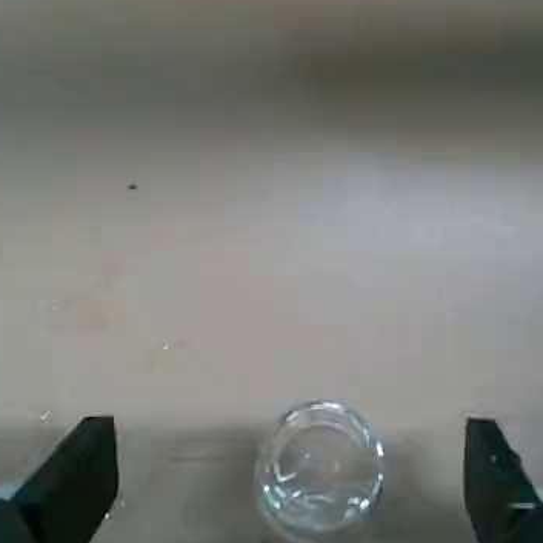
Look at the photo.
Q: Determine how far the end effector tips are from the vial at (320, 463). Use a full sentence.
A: From the end effector fingertips to the vial at (320, 463) it is 3.5cm.
